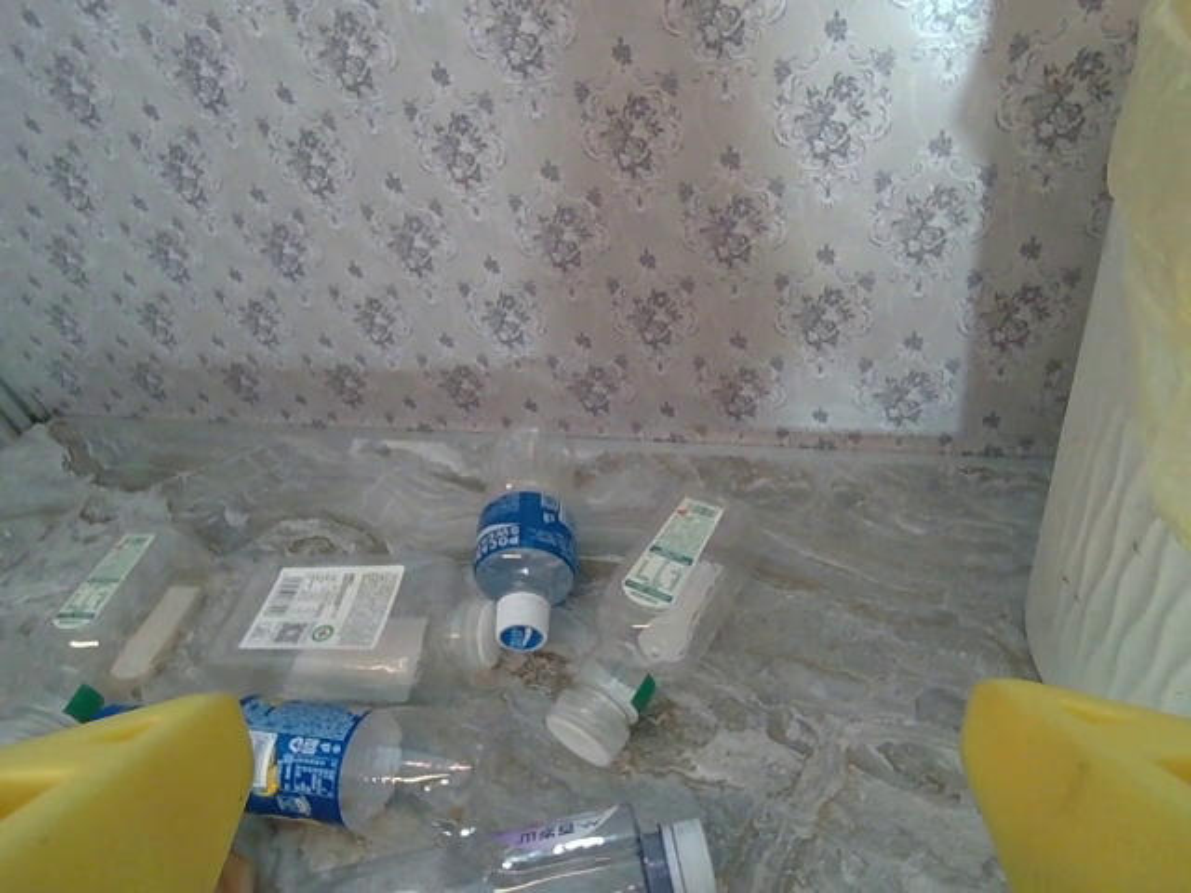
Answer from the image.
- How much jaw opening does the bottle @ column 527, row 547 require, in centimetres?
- 6.0 centimetres
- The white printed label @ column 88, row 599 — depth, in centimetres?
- 45.5 centimetres
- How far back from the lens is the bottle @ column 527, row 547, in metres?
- 0.427 metres
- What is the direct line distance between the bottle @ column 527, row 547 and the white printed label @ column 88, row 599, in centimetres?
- 28.5 centimetres
